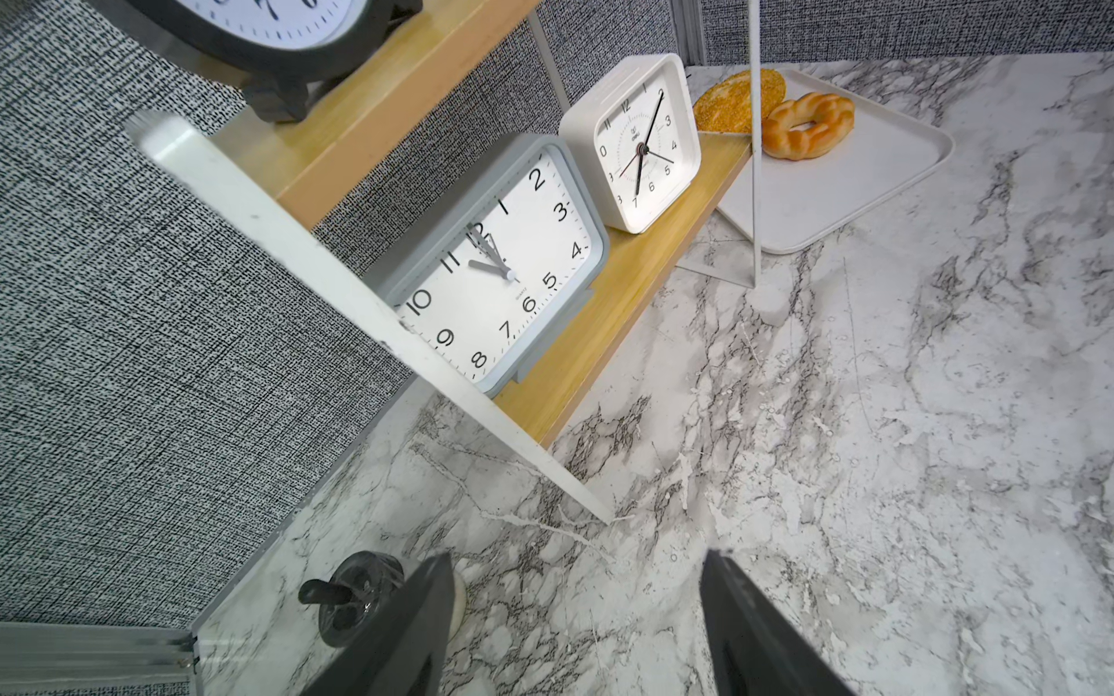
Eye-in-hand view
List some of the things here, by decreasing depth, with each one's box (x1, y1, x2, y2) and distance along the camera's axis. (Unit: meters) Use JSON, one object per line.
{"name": "golden bread roll", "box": [694, 68, 786, 133], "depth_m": 0.511}
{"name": "pretzel bread", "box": [762, 92, 855, 160], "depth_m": 0.463}
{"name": "white tray", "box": [718, 70, 954, 254], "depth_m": 0.444}
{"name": "wooden shelf rack", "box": [494, 133, 750, 448], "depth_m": 0.281}
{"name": "white square alarm clock", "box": [559, 54, 701, 234], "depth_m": 0.259}
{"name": "gray rectangular alarm clock", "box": [363, 134, 609, 395], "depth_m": 0.236}
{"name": "black round clock", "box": [93, 0, 422, 122], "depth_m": 0.140}
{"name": "wooden shelf rack", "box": [212, 0, 538, 229], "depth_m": 0.120}

